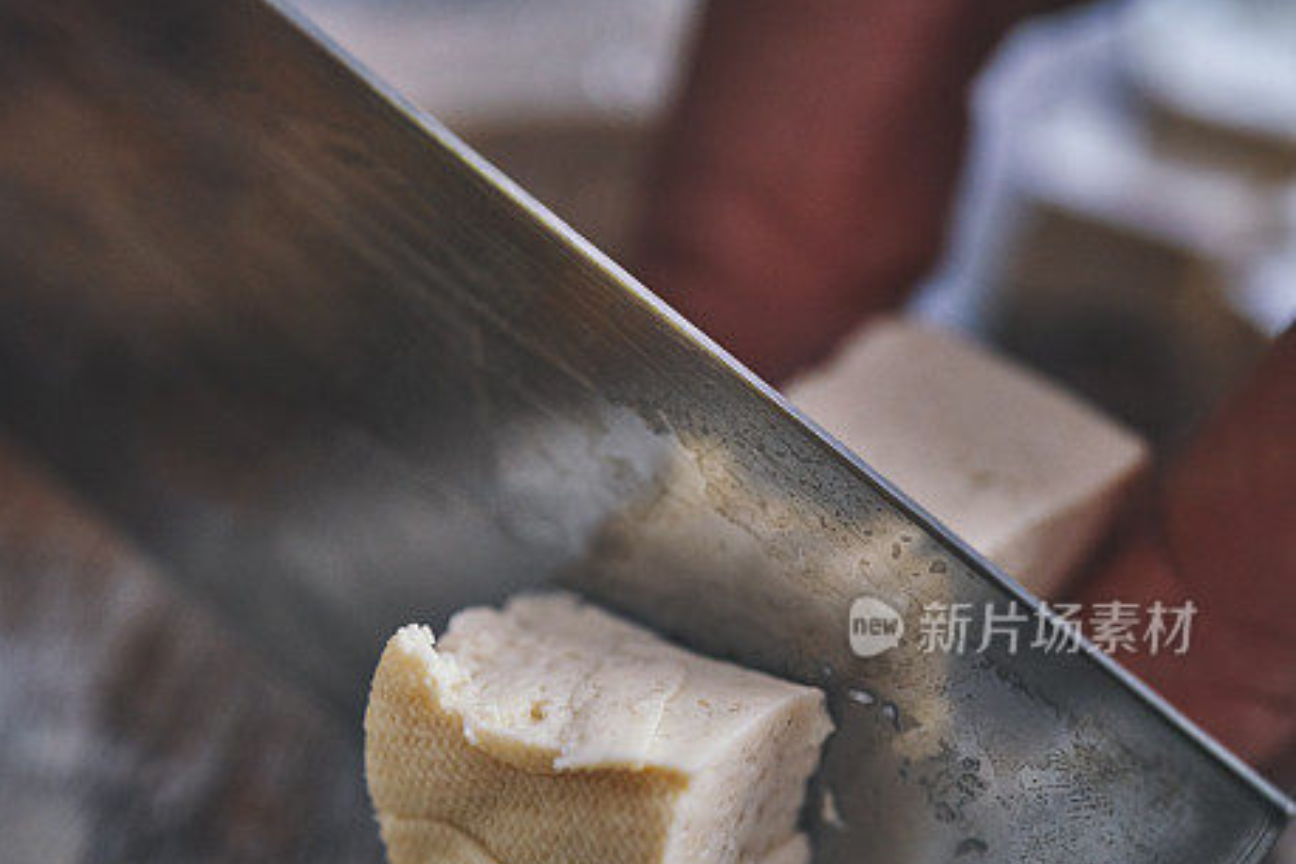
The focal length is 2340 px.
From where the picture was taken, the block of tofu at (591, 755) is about 22.1 cm away.
